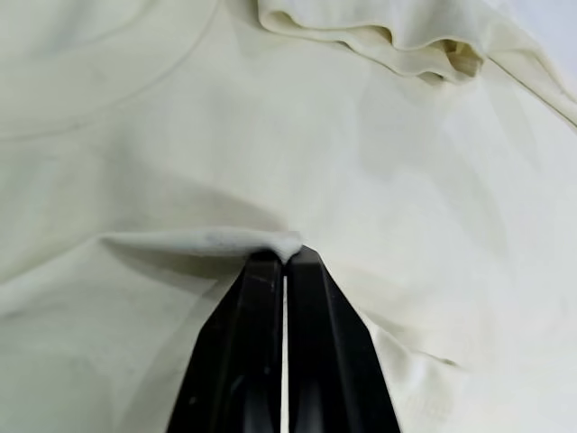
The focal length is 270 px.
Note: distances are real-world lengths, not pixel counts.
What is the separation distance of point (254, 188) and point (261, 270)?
0.04 m

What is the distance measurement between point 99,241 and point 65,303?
0.02 metres

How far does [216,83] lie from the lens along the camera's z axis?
0.330 ft

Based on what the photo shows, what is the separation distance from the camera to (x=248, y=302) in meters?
0.07

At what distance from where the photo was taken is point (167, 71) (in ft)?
0.31

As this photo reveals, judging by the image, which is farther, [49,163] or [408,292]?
[408,292]

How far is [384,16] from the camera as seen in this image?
0.12m

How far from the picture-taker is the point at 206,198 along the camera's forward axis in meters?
0.09

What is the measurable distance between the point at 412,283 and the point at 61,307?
13.1cm

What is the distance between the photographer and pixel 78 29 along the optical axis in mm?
84

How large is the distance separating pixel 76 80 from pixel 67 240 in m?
0.05

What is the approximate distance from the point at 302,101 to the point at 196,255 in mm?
76

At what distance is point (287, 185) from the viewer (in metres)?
0.11

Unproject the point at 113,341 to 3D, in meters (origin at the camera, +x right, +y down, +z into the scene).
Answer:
(-0.051, 0.032, 0.080)

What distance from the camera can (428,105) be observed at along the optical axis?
0.15m

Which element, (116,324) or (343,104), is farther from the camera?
(343,104)

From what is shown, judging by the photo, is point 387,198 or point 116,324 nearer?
point 116,324

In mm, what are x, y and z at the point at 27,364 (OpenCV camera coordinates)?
(-72, 36, 74)

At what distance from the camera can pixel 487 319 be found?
14.8 centimetres

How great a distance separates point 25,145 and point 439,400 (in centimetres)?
18.3

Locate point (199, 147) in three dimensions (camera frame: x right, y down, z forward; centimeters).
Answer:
(-3.0, -2.9, 9.4)
